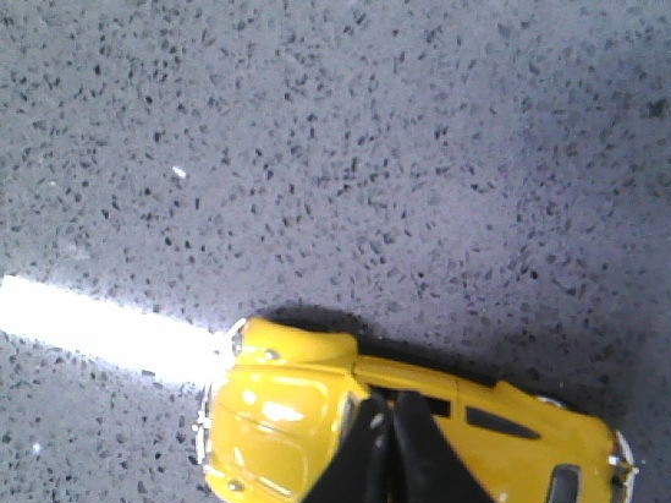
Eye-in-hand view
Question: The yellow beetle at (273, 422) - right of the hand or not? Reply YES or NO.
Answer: NO

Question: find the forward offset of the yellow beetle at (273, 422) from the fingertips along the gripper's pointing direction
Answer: 0.024 m

